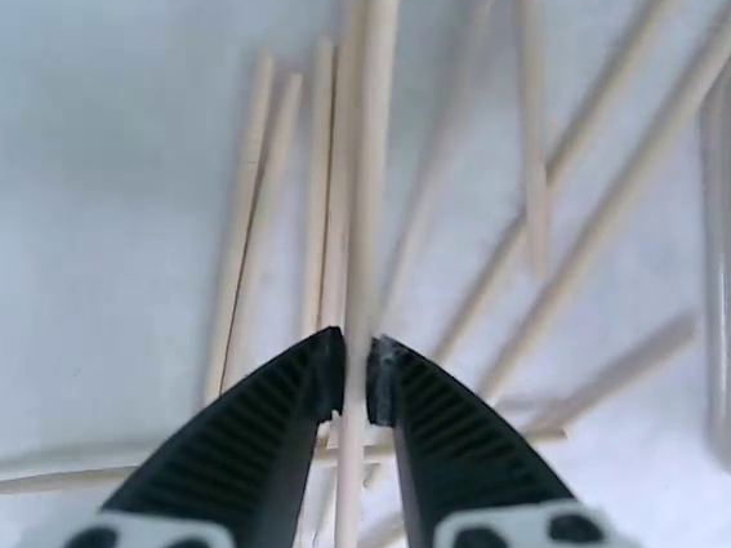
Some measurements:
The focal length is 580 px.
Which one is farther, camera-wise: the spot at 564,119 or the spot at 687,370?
the spot at 687,370
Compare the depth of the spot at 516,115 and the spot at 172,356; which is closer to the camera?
the spot at 516,115
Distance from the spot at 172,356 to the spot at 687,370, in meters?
roughly 0.163 meters
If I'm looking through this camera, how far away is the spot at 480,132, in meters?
roughly 0.158 meters
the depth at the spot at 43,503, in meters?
roughly 0.202 meters
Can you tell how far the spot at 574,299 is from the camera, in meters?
roughly 0.178 meters
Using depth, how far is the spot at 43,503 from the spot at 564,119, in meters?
roughly 0.208 meters
